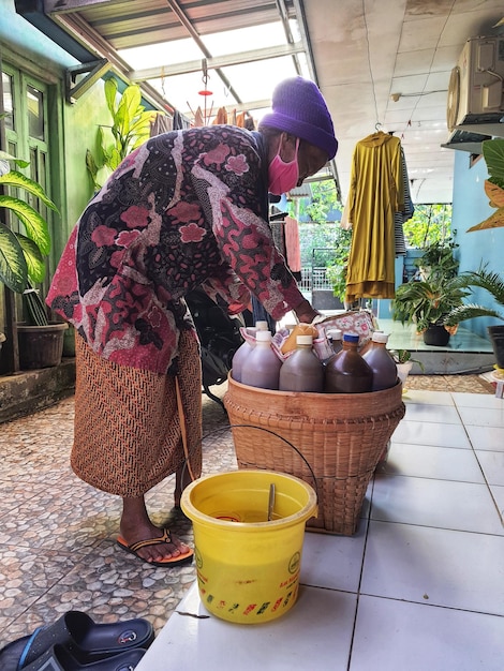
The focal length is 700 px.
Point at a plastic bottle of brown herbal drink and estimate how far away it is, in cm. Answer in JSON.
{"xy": [347, 370], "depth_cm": 176.5}
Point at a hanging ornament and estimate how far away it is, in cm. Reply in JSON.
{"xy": [205, 94], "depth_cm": 438.3}
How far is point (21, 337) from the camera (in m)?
3.737
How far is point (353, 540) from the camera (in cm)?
186.5
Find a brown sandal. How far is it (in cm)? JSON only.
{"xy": [156, 542], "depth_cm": 194.6}
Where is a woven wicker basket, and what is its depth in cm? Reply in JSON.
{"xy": [319, 442], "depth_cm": 176.5}
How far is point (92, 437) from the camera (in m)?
1.938
